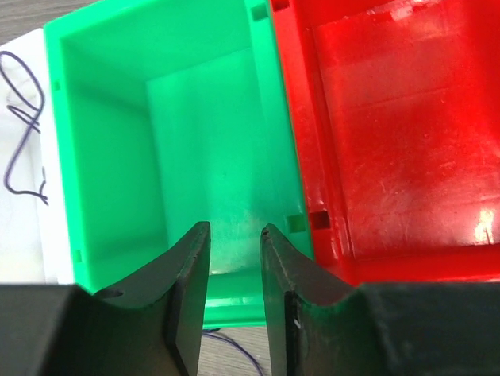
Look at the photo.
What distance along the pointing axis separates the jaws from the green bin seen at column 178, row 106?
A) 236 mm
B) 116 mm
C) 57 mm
B
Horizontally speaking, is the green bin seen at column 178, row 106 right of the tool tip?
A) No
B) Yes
A
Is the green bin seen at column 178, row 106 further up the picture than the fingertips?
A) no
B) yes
B
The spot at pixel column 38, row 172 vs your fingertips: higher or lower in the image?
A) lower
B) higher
B
